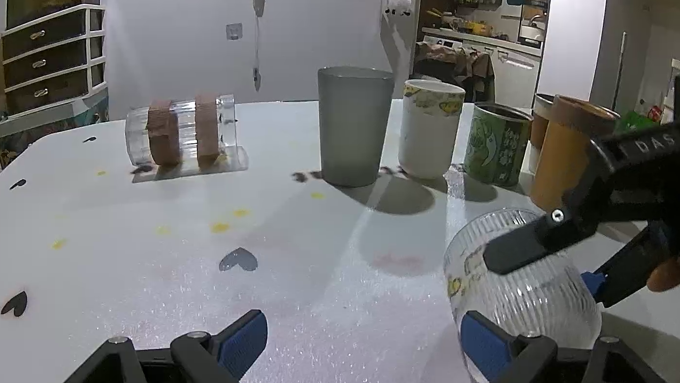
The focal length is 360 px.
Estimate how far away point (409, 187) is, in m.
0.376
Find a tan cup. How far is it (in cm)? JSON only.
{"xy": [574, 121], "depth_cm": 29.8}
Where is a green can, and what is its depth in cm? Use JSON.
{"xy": [498, 136], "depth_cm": 37.1}
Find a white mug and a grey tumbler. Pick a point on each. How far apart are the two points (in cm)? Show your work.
White mug: pixel (431, 104), depth ~ 33.7 cm
Grey tumbler: pixel (355, 97), depth ~ 30.9 cm
Offset in the image plane ~ 7.4 cm
Depth offset = 33.7 - 30.9 = 2.8 cm
Straight-line distance = sqrt(offset in the image plane**2 + depth offset**2) = sqrt(7.4**2 + 2.8**2) = 7.9 cm
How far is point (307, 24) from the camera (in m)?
1.093
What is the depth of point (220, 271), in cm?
23.9
